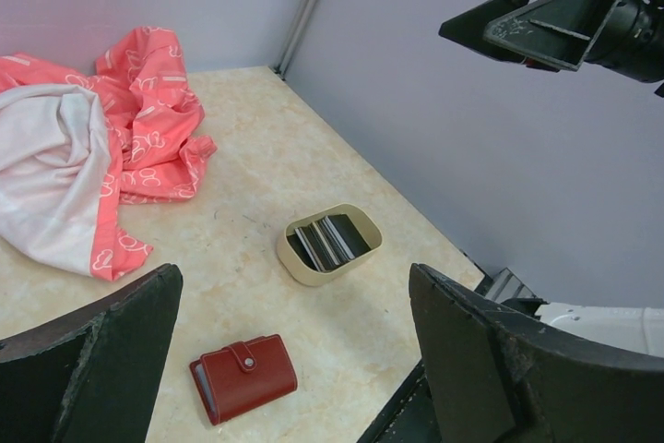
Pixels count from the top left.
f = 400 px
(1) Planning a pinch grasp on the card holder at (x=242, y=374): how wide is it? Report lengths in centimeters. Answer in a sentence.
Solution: The real-world width of the card holder at (x=242, y=374) is close to 7.2 cm.
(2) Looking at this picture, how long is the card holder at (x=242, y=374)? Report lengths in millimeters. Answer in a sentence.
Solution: At full length, the card holder at (x=242, y=374) measures close to 109 mm.
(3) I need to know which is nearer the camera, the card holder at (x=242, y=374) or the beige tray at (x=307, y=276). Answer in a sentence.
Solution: For the card holder at (x=242, y=374) versus the beige tray at (x=307, y=276), closer to the camera is the card holder.
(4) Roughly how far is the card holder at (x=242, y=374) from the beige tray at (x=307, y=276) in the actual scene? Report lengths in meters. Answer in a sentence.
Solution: The 3D distance between the card holder at (x=242, y=374) and the beige tray at (x=307, y=276) comes to 0.179 m.
